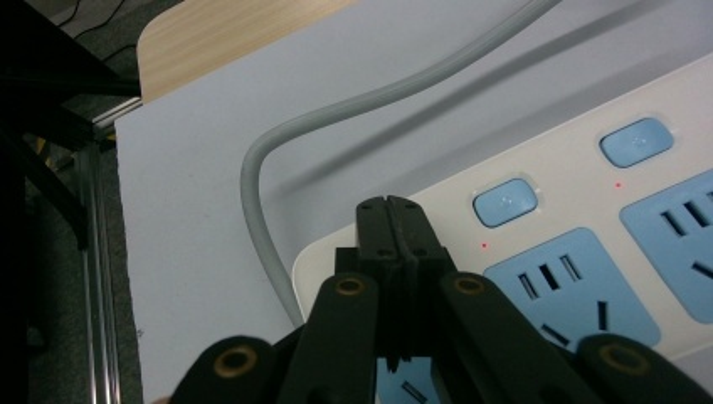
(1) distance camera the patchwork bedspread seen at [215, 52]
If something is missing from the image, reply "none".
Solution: none
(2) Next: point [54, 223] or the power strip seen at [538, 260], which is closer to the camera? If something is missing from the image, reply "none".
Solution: the power strip seen at [538, 260]
